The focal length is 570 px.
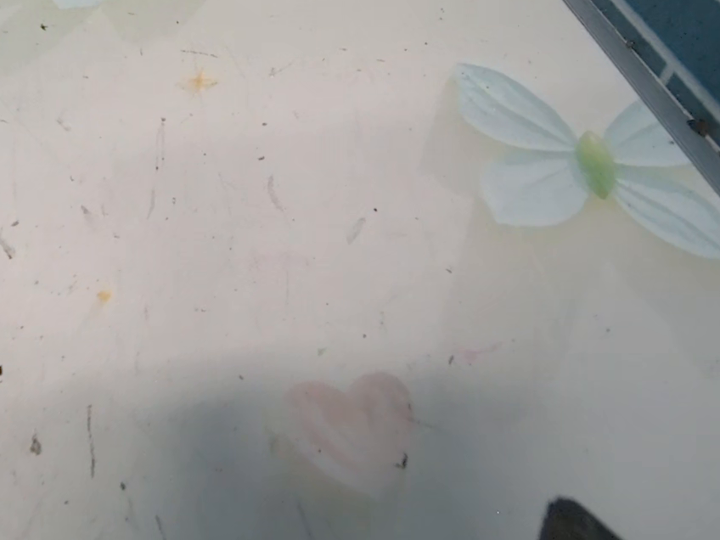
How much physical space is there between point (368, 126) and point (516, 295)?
0.082 m

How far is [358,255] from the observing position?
0.201 m

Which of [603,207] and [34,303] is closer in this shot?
[34,303]

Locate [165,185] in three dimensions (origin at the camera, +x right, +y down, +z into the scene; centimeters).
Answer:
(-7.3, -2.9, 20.3)

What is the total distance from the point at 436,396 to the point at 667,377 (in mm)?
70

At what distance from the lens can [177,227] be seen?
194 mm

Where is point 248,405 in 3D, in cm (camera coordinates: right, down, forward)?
(-3.3, 3.7, 16.8)

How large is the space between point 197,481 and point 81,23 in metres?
0.204

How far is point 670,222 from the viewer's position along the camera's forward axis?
230 mm

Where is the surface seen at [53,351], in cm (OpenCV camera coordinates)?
(-9.4, 2.4, 16.5)

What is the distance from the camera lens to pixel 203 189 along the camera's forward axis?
0.205 meters

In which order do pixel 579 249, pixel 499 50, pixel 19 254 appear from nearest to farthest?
pixel 19 254 → pixel 579 249 → pixel 499 50

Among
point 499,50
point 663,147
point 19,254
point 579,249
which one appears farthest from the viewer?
point 499,50

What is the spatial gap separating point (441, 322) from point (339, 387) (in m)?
0.040

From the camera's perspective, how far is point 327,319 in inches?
7.33

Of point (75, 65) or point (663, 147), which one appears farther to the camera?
point (663, 147)

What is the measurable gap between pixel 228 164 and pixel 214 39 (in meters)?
0.074

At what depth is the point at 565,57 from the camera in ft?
0.895

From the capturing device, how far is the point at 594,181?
0.236 meters

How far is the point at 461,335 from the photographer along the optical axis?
0.192m

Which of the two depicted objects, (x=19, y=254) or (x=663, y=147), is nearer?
(x=19, y=254)

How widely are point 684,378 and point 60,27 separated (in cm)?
27.3

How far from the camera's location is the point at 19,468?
0.484 feet
